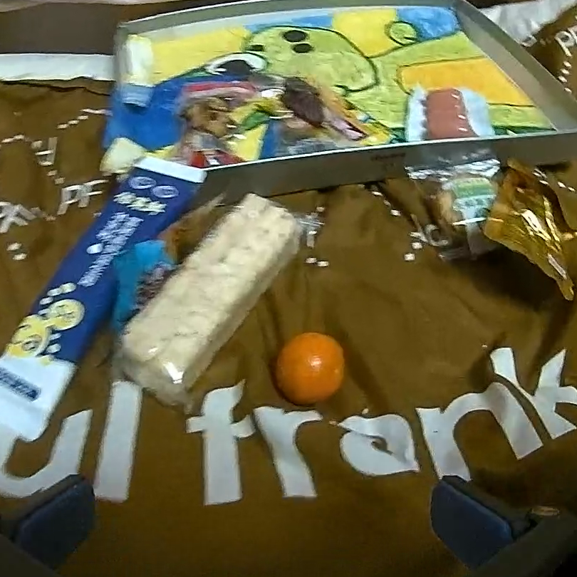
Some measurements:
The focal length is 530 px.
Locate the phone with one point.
I can't answer that: there isn't a phone in the photo.
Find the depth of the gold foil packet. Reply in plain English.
Seen from the camera, the gold foil packet lies at a depth of 26.4 centimetres.
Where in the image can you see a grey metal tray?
x=401, y=159
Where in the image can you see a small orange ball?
x=309, y=366
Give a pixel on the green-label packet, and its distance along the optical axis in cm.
x=461, y=196, 30.1 centimetres
